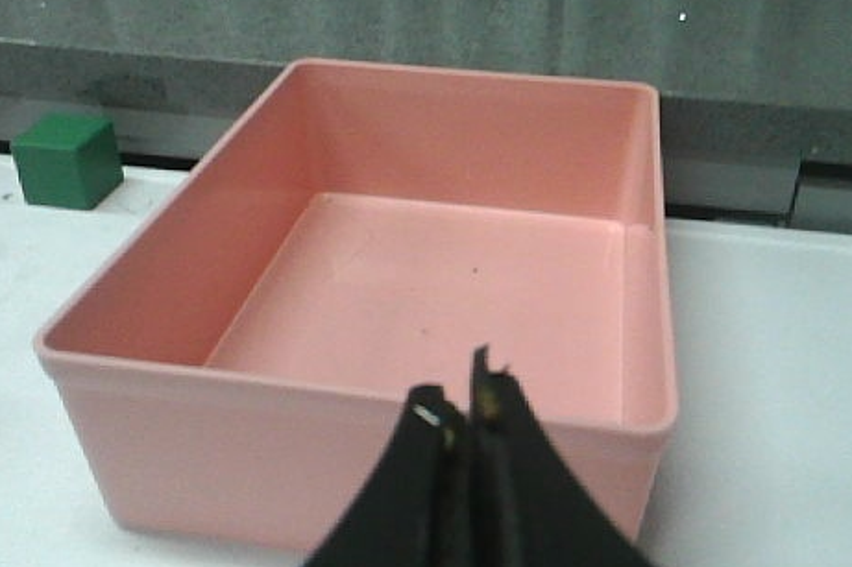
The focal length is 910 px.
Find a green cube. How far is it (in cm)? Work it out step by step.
Pixel: (67, 157)
Edges: (57, 115), (77, 207)
Size in pixels = √((77 − 57)² + (207 − 115)²) = 94 px
Actual size ≈ 6.8 cm
Depth = focal length × actual size ÷ size in pixels = 910 × 6.8 ÷ 94 = 65.8 cm
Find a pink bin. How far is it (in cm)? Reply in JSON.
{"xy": [390, 218], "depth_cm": 61.4}
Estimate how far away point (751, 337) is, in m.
0.517
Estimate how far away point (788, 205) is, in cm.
62.1
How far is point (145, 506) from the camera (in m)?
0.380
